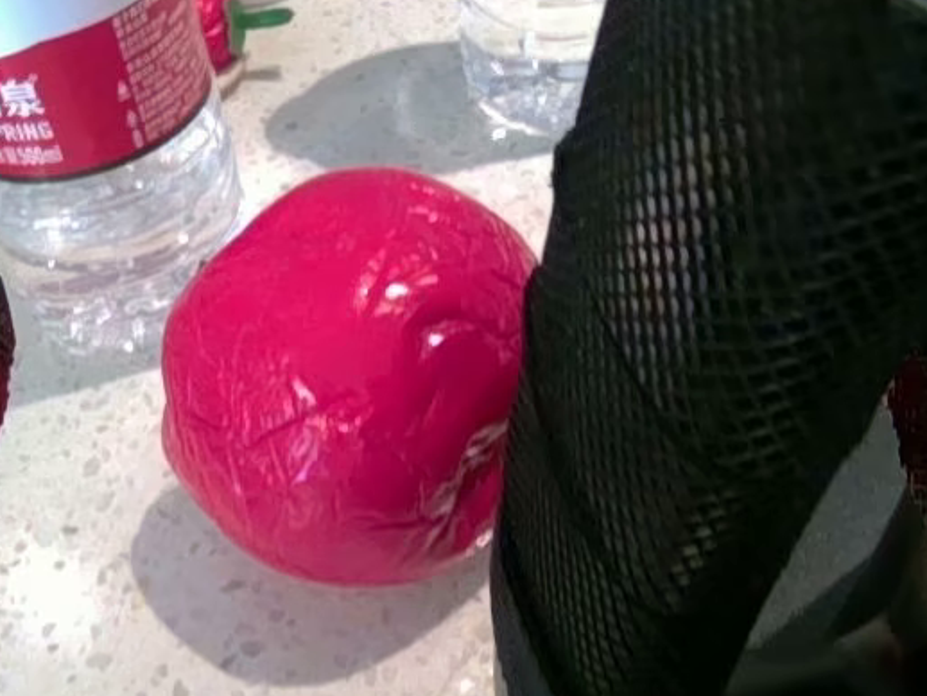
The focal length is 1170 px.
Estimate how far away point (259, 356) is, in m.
0.203
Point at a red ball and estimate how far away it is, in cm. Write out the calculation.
Location: (341, 339)
Endpoints: (305, 577), (372, 168)
Span in the image = sqrt((372 - 305)^2 + (577 - 168)^2) = 414 px
Real span ≈ 7.8 cm
Depth = focal length * real span / span in the image = 1170 * 7.8 / 414 = 22.0 cm
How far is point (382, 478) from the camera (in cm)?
20.0
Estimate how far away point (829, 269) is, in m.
0.071
